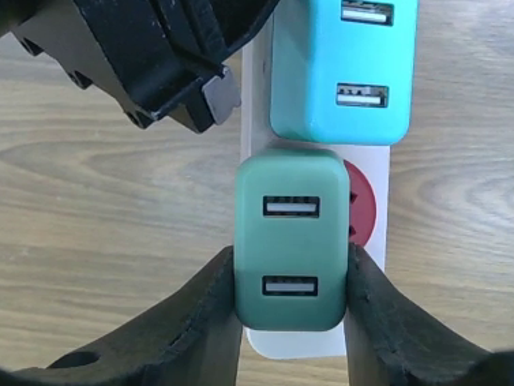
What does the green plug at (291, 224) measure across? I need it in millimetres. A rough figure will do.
27 millimeters

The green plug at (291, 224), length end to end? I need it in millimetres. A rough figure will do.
43 millimeters

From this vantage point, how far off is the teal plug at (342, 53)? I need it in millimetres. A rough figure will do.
120 millimeters

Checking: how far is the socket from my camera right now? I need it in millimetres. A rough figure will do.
174 millimeters

